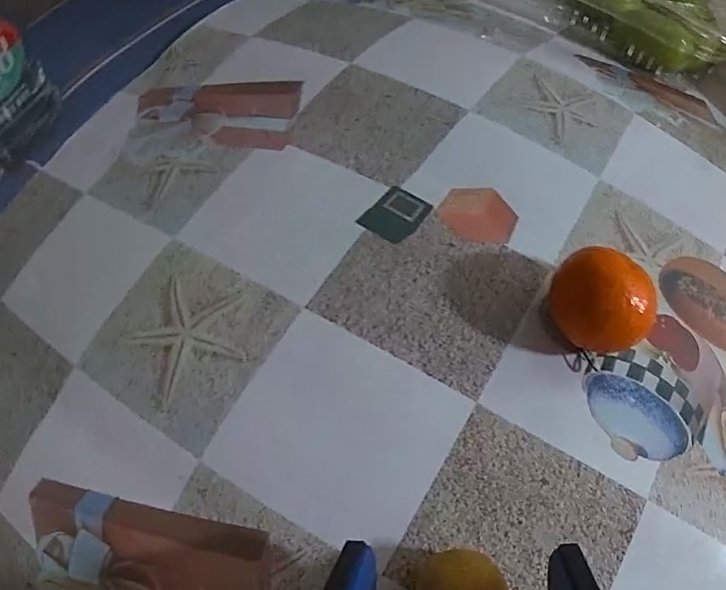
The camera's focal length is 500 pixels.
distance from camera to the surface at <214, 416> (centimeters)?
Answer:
15.1 cm
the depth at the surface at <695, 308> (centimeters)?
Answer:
16.7 cm
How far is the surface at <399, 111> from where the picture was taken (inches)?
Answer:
8.6 in
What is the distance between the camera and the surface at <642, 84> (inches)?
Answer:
9.7 in
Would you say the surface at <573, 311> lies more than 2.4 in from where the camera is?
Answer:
yes
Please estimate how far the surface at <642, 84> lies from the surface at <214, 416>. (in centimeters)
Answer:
28.1 cm
